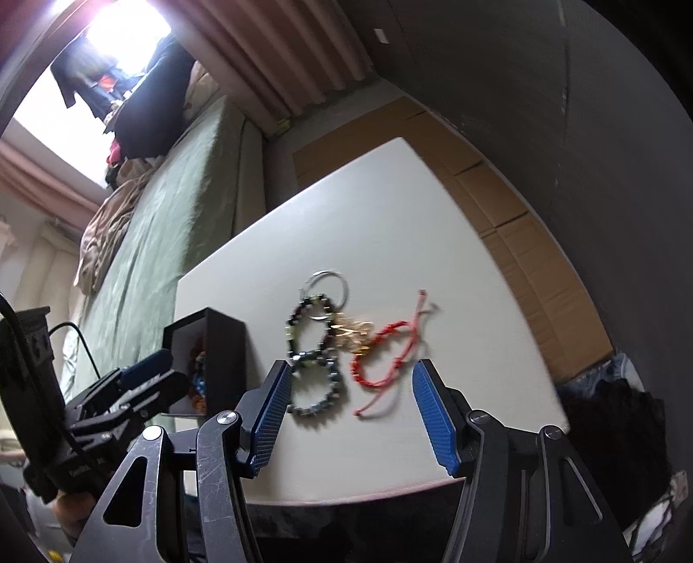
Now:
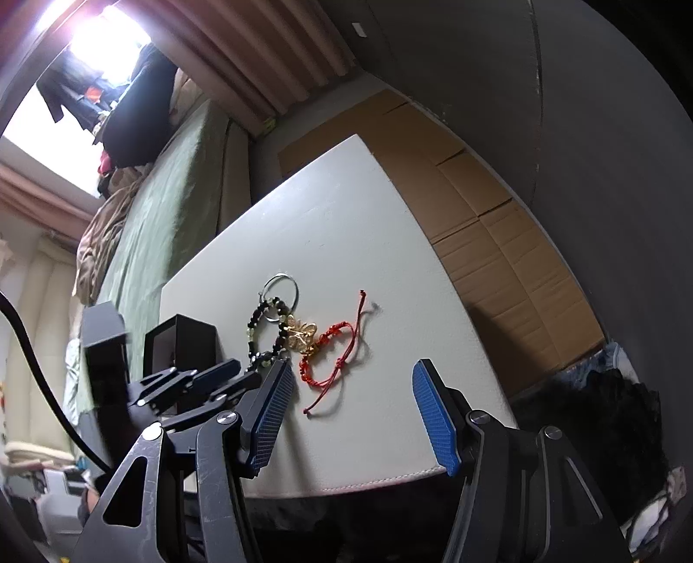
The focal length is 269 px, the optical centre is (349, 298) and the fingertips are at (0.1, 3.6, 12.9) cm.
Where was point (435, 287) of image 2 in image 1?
[493, 291]
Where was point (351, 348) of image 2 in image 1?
[409, 347]
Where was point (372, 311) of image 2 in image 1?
[432, 311]
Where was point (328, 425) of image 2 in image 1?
[383, 428]
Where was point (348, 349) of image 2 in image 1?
[405, 349]
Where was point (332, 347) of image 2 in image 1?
[387, 347]
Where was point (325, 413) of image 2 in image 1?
[378, 415]
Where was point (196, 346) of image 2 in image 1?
[226, 341]
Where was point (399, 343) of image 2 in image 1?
[460, 343]
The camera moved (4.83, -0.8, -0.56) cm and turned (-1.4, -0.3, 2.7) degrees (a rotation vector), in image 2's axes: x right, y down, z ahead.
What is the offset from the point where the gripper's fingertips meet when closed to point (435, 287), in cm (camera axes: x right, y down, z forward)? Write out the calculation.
Match in image 1: (493, 291)
Lens distortion: too large to triangulate
Estimated depth ~ 19.2 cm
Right of the camera ~ 6.4 cm
Down from the camera ~ -0.8 cm
From the fingertips = (right, down, depth) - fingertips = (6.4, -0.8, 19.2) - (0.1, 3.6, 12.9) = (6.3, -4.4, 6.3) cm
Would the fingertips close on that exact spot? no
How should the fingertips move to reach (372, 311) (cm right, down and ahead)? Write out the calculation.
Match in image 1: (432, 311)
Lens distortion: small
Corrected for the turn = (432, 311) rotated by (1.4, 0.3, -2.7) degrees = (434, 300)
Disparity in x = 434 - 372 = 62 px
Pixels from centre = 434 - 349 = 85 px
Depth = (focal length * move right - pixels from centre * move ahead) / disparity = (269 * 4.83 - 85 * (-0.56)) / 62 = (1299.27 - (-47.6)) / 62 = 1346.87 / 62 = 21.7 cm
Right of the camera = (x - centre x) * depth / focal length = (372 - 349) * 21.7 / 269 = 1.9 cm
Down from the camera = (y - centre y) * depth / focal length = (311 - 298) * 21.7 / 269 = 1.0 cm
From the fingertips = (right, down, depth) - fingertips = (1.9, 1.0, 21.7) - (0.1, 3.6, 12.9) = (1.8, -2.6, 8.8) cm
Would the fingertips close on that exact spot? no
